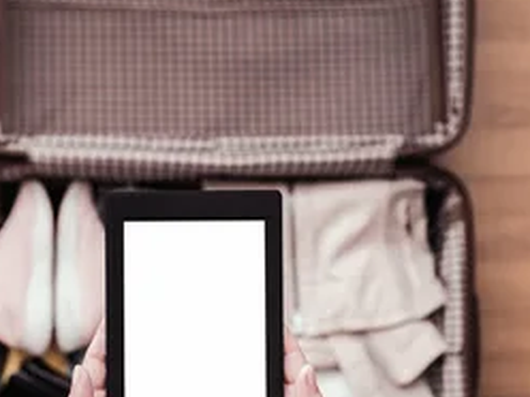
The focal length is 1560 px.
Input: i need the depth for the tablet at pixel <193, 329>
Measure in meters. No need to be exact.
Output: approximately 1.14 m
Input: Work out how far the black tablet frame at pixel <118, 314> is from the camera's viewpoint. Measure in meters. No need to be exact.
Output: approximately 1.13 m
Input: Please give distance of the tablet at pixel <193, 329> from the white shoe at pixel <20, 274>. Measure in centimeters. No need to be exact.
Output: approximately 41 cm
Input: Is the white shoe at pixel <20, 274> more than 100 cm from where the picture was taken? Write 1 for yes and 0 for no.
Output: 1
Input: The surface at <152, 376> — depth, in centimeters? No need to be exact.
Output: approximately 113 cm
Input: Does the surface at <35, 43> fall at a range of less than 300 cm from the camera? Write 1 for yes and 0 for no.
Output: 1
